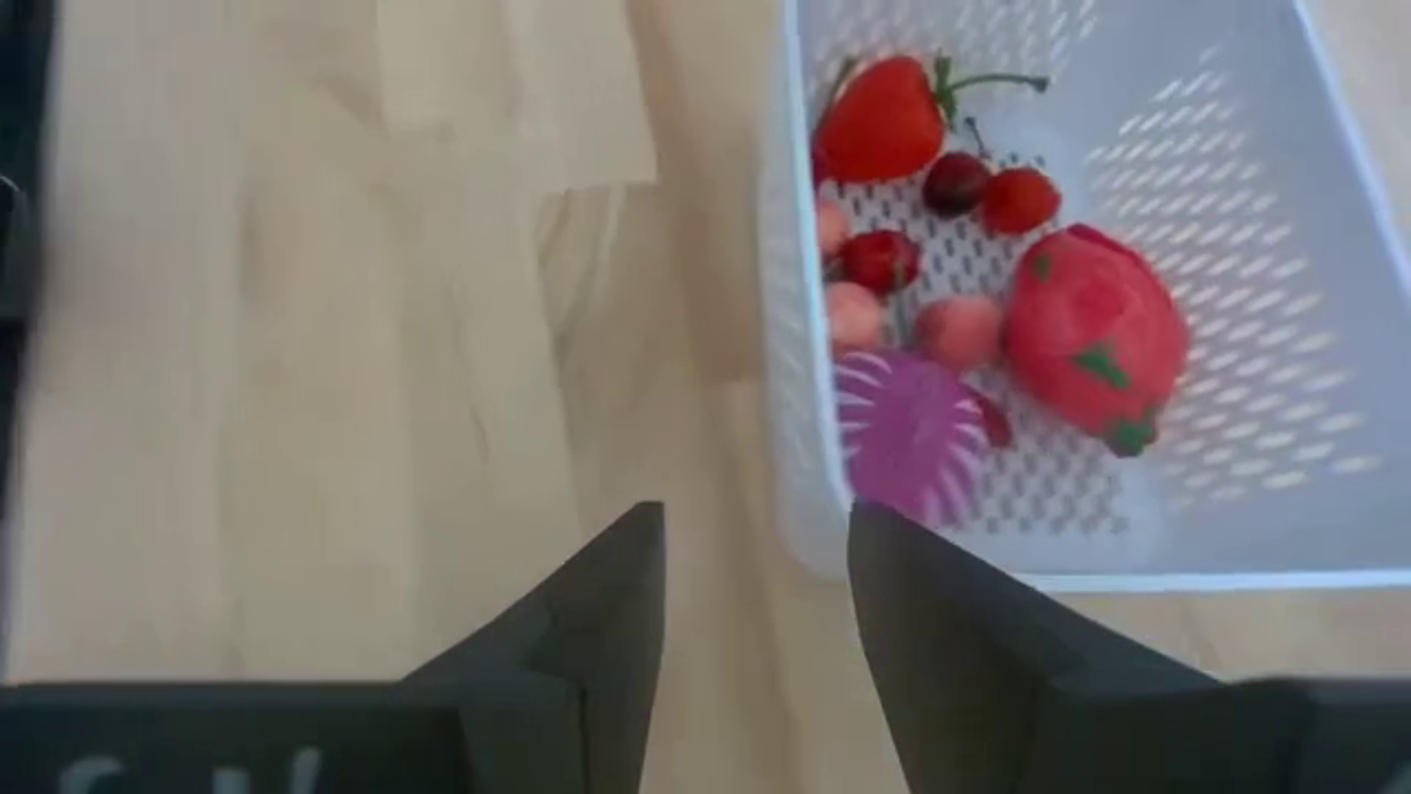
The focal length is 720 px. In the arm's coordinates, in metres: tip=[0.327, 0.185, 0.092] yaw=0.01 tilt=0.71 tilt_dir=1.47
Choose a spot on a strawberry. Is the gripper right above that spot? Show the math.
Strawberry: at (1021, 201)
Where the gripper would land: (700, 588)
Error right in the image ≈ 0.102 m
Error up in the image ≈ 0.122 m
Image right, in the arm's axes = (cos(yaw), sin(yaw)) = (cos(0.01), sin(0.01)) = (1.000, 0.010)
Image up, in the arm's axes = (-sin(yaw), cos(yaw)) = (-0.010, 1.000)
Move = error right * image right + error up * image up = 0.102 * (1.000, 0.010) + 0.122 * (-0.010, 1.000) = (0.101, 0.123) m
New position = tip + move = (0.327, 0.185) + (0.101, 0.123) = (0.428, 0.308) m
Distance to move = sqrt(0.101^2 + 0.123^2) = 0.159 m
Lined up (within 0.02 m)? 0.159 >= 0.02, so no
